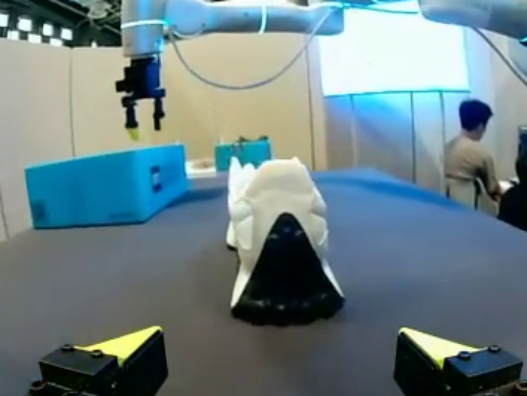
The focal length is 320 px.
- For the shoe seen at (x=288, y=285), is its width over 4.3 cm?
= yes
- Estimate how far from the lens the shoe seen at (x=288, y=285) is. In cm, please. Roughly is fine.
= 23
- Could you tell me how long the shoe seen at (x=288, y=285) is in the real world in cm? Roughly is fine.
= 13
- i need the depth for the blue box seen at (x=250, y=151)
In cm, please. Roughly is fine.
= 189
